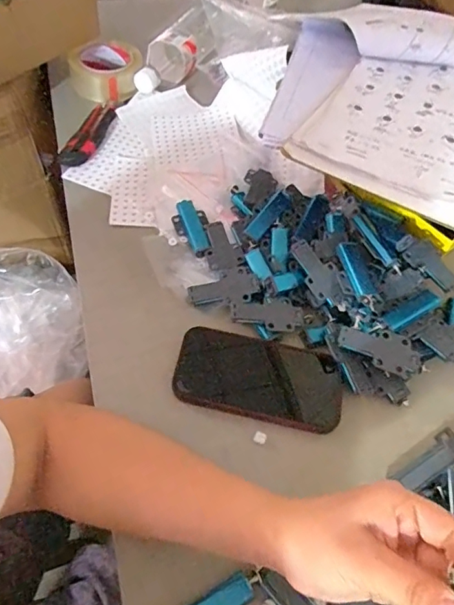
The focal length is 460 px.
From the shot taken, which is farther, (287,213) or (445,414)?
(287,213)

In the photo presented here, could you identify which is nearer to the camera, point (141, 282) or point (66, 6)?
point (141, 282)

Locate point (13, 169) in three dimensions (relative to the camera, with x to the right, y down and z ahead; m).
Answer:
(-0.345, -0.215, 0.719)

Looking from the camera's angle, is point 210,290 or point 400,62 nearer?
point 210,290

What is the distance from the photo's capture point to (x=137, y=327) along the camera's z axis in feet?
1.59

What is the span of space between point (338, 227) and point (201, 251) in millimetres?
161

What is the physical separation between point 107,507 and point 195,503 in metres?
0.07

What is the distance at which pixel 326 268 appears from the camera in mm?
509

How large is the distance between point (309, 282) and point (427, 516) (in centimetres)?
27.4

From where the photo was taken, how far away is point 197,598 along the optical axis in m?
0.35

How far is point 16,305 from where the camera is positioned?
792 mm

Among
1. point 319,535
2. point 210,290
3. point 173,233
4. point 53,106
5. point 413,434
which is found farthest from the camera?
point 53,106

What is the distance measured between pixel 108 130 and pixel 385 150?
383 mm

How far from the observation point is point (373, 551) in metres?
0.26

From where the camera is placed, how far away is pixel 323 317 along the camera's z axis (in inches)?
19.47

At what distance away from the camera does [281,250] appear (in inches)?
21.00

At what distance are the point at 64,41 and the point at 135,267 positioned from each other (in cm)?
38.8

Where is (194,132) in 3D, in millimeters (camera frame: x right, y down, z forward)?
(-49, -247, 664)

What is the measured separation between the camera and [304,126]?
0.51 m

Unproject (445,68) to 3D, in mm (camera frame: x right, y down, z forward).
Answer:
(281, -302, 612)

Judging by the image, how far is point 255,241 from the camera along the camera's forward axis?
536 mm

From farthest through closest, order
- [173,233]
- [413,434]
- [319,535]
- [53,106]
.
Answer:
1. [53,106]
2. [173,233]
3. [413,434]
4. [319,535]

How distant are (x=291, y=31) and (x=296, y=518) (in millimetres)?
644
